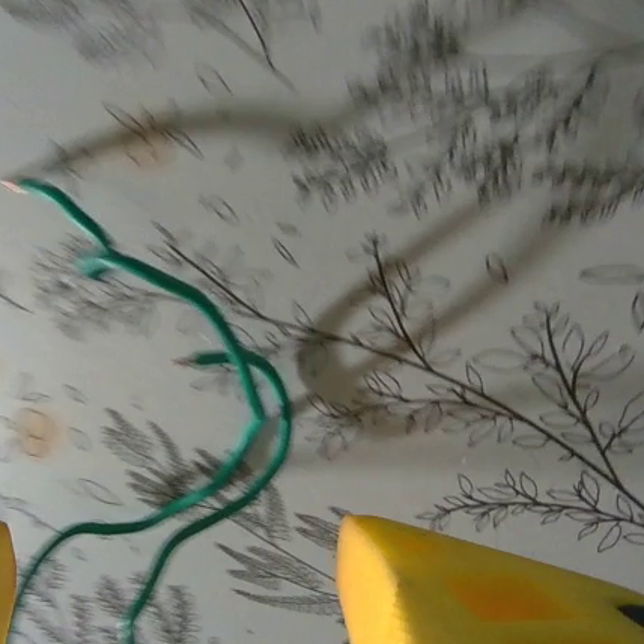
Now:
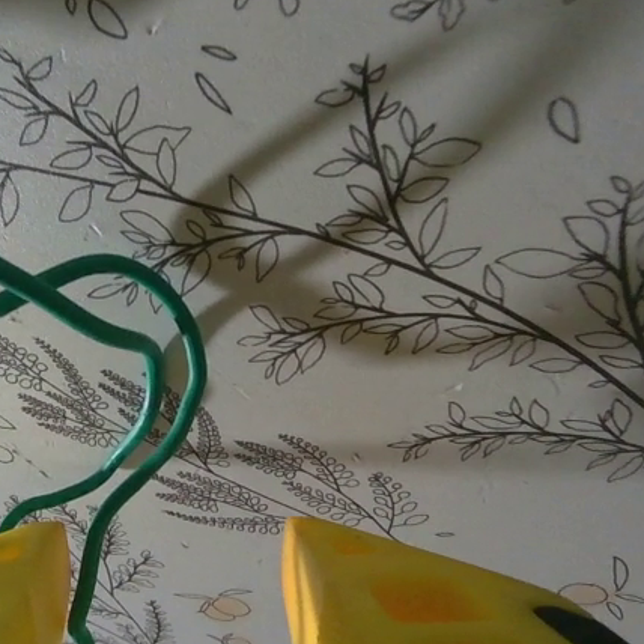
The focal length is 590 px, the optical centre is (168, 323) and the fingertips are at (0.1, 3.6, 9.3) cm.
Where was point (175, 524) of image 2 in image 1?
[243, 605]
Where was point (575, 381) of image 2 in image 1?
[548, 455]
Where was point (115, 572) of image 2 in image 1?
out of view
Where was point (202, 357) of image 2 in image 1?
[289, 426]
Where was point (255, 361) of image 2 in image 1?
[309, 439]
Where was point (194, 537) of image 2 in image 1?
[259, 621]
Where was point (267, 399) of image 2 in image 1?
[320, 474]
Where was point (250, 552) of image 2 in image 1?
[307, 638]
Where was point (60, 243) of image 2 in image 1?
[181, 348]
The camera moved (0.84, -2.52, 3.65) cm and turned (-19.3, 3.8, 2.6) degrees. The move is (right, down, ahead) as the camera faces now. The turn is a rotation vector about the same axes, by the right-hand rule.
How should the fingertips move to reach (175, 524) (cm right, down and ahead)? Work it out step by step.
In image 1: (243, 605)
Lens distortion: small
Without the rotation = (243, 605) rotated by (19.3, -3.8, -2.6) degrees = (205, 384)
Disparity in y = 384 - 524 = -140 px
Pixels from centre = 384 - 323 = 61 px
Depth = (focal length * move down - pixels from centre * move ahead) / disparity = (590 * (-2.52) - 61 * 3.65) / (-140) = (-1486.8 - 222.65) / (-140) = -1709.45 / (-140) = 12.2 cm
Right of the camera = (x - centre x) * depth / focal length = (175 - 168) * 12.2 / 590 = 0.1 cm
Down from the camera = (y - centre y) * depth / focal length = (524 - 323) * 12.2 / 590 = 4.2 cm
From the fingertips = (right, down, depth) - fingertips = (0.1, 4.2, 12.2) - (0.1, 3.6, 9.3) = (0.0, 0.6, 2.9) cm
Between the fingers? no
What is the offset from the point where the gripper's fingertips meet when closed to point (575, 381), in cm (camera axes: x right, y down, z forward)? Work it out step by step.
In image 1: (548, 455)
Lens distortion: small
Without the rotation = (548, 455) rotated by (19.3, -3.8, -2.6) degrees = (491, 237)
Disparity in y = 237 - 381 = -144 px
Pixels from centre = 237 - 323 = -86 px
Depth = (focal length * move down - pixels from centre * move ahead) / disparity = (590 * (-2.52) - (-86) * 3.65) / (-144) = (-1486.8 - (-313.9)) / (-144) = -1172.9 / (-144) = 8.1 cm
Right of the camera = (x - centre x) * depth / focal length = (575 - 168) * 8.1 / 590 = 5.6 cm
Down from the camera = (y - centre y) * depth / focal length = (381 - 323) * 8.1 / 590 = 0.8 cm
From the fingertips = (right, down, depth) - fingertips = (5.6, 0.8, 8.1) - (0.1, 3.6, 9.3) = (5.5, -2.8, -1.2) cm
Between the fingers? no
